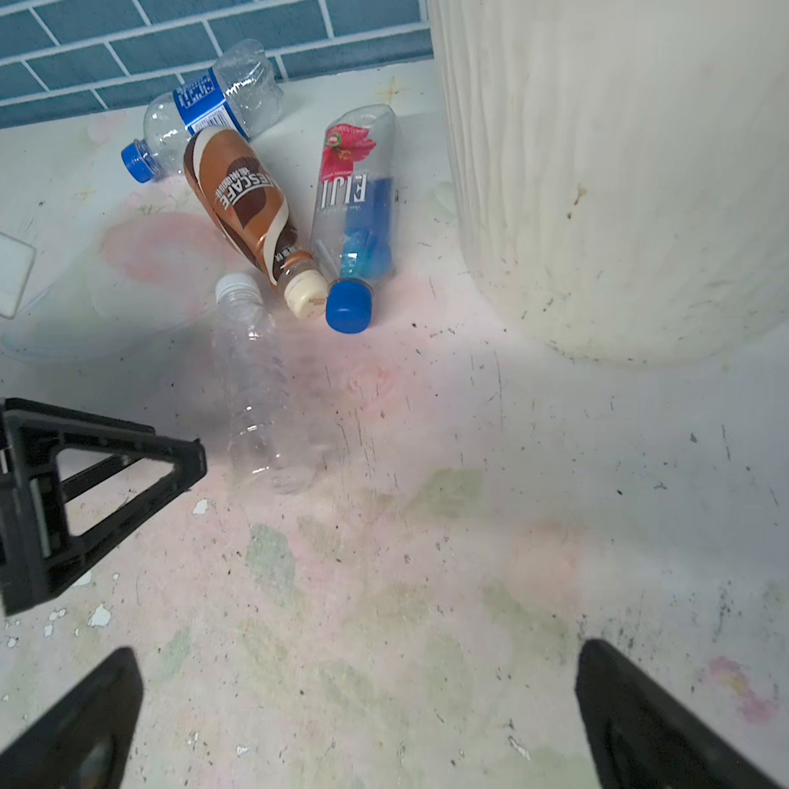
Prompt: By how much, and which way, is the brown bottle located at (243, 206) off to the side of the gripper in cm? Format: JSON Use signs: + is right.
Response: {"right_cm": -7.6}

Prompt: Check whether the end effector's approach axis comes within 4 cm of the blue cap located at (350, 307). Format: JSON
Response: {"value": true}

Prompt: Determine how far the end effector tips are from the blue-labelled bottle located at (204, 108). Measure in cm. Format: JSON
Response: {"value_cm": 43.4}

Prompt: How much farther forward along the gripper's pointing direction is the brown bottle located at (243, 206) than the fingertips in cm? Format: JSON
Response: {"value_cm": 29.2}

Prompt: How far into the scene is the blue cap located at (350, 307), counting from the camera in cm? Format: JSON
Response: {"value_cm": 28.9}

Prompt: I want to point straight at the brown bottle located at (243, 206). In my camera view, up or down? Format: JSON
Response: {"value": "up"}

